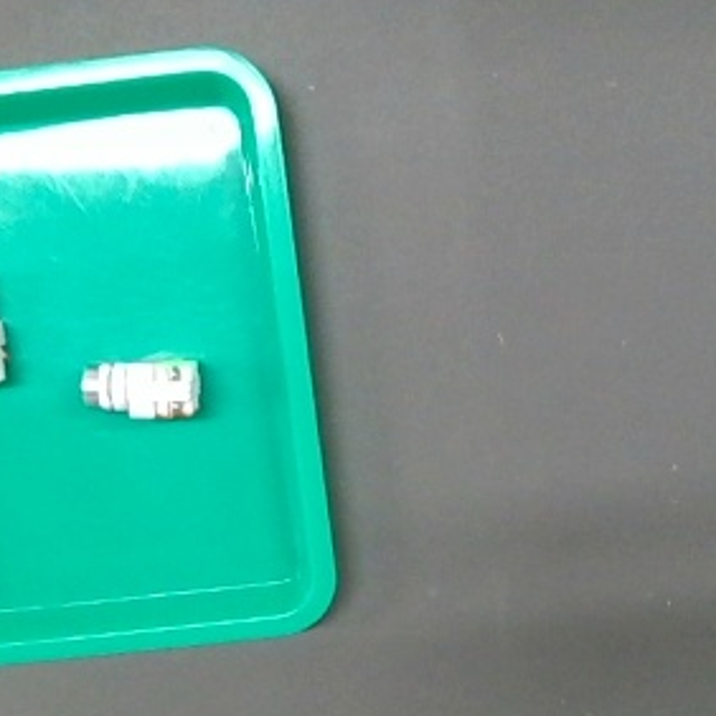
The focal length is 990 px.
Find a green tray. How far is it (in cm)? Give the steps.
Position in the image: (110, 194)
Edge pixels: (28, 69), (101, 651)
Size in pixels = sqrt((101 - 28)^2 + (651 - 69)^2) = 587 px
Physical size: about 33.2 cm
Distance = focal length * physical size / size in pixels = 990 * 33.2 / 587 = 56.0 cm
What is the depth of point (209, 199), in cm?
56.2
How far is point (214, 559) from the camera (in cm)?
61.0
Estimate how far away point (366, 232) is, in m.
0.566
